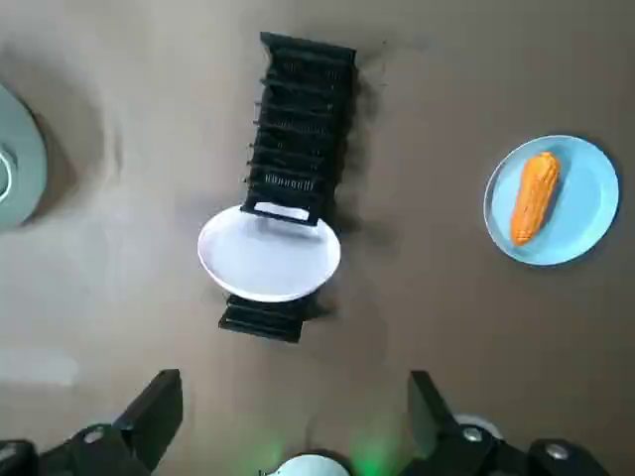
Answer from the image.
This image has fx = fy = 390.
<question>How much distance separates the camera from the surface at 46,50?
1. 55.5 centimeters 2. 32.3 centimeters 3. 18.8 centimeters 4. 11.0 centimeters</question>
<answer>1</answer>
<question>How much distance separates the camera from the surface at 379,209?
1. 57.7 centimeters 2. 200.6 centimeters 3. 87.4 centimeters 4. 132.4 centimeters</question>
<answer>1</answer>
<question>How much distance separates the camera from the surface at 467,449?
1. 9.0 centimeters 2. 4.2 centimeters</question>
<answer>1</answer>
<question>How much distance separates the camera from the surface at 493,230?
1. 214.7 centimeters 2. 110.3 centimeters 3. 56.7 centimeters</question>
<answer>3</answer>
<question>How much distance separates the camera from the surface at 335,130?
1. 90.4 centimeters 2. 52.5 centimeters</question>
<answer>2</answer>
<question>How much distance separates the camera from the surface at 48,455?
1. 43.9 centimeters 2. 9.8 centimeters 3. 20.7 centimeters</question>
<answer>2</answer>
